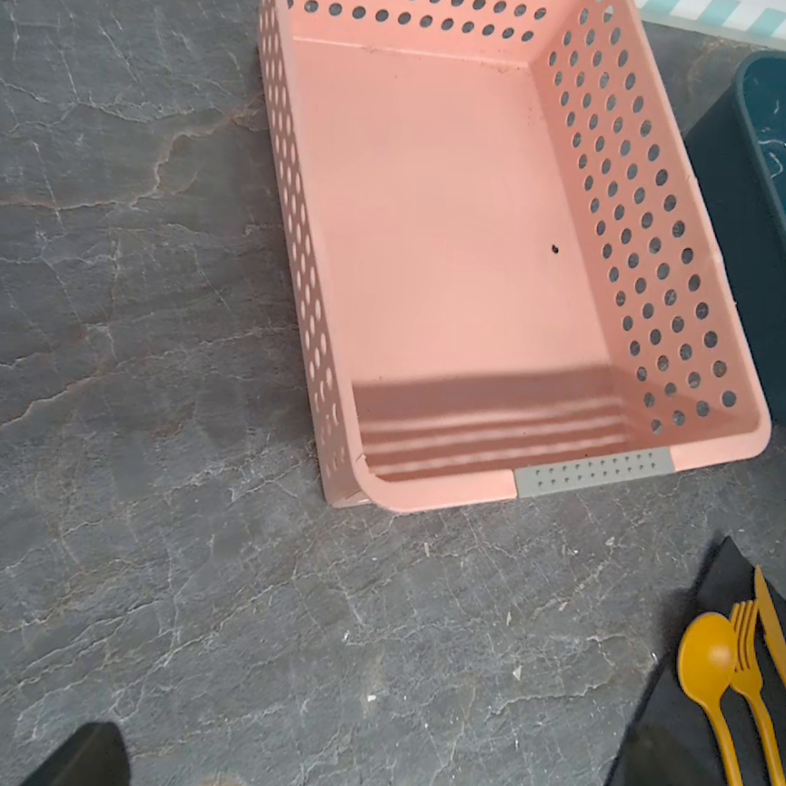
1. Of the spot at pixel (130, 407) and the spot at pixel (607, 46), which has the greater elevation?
It's the spot at pixel (607, 46).
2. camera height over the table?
The camera is at 290mm.
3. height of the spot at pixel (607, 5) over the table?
It's 72mm up.
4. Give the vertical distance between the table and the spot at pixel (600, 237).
It's 22mm up.
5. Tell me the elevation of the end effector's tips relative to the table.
The drop is 190mm.
